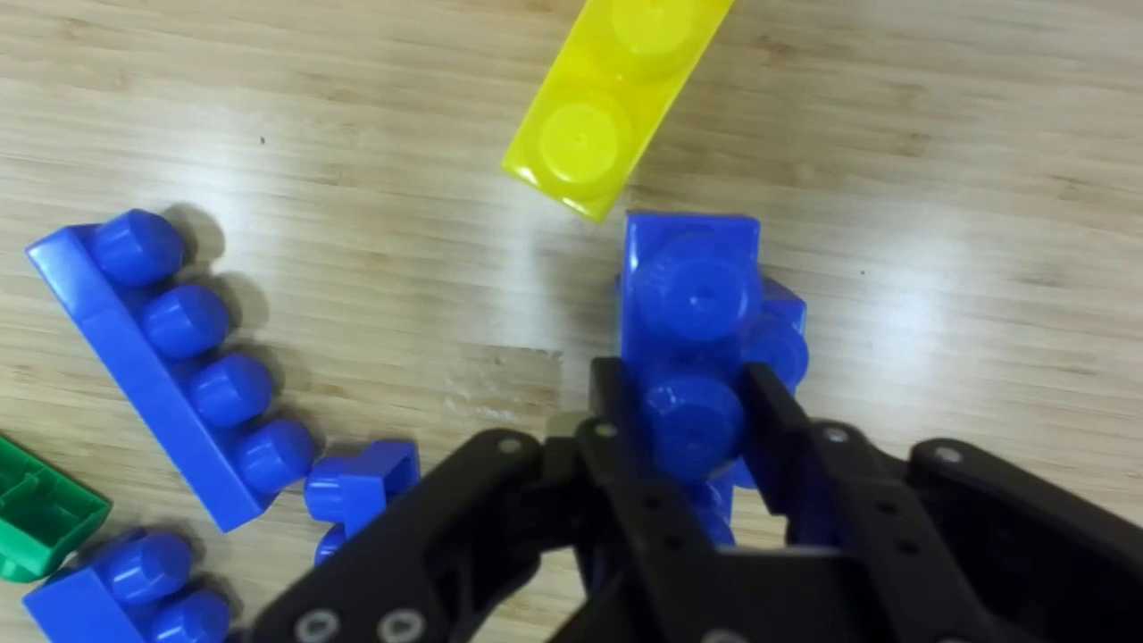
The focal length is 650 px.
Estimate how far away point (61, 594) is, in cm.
27.2
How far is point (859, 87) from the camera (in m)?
0.234
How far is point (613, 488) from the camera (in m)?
0.100
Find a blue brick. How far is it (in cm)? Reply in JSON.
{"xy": [708, 318], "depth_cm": 14.6}
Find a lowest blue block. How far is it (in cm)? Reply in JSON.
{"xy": [120, 599], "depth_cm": 27.4}
